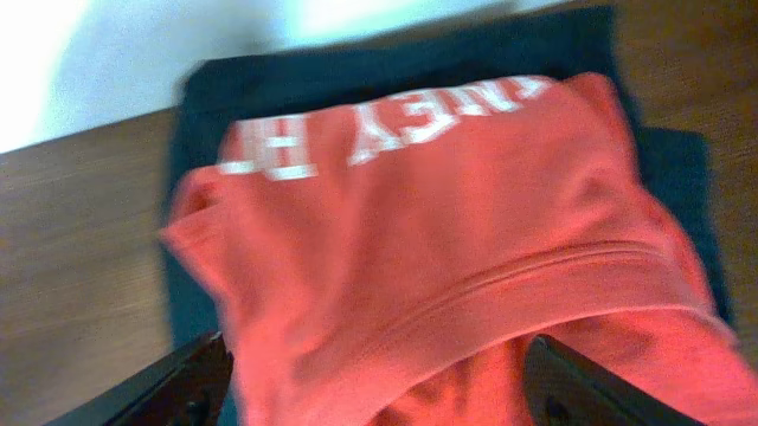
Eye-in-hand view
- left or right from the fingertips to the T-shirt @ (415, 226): right
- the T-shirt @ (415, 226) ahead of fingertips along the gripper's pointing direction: 6.9 cm
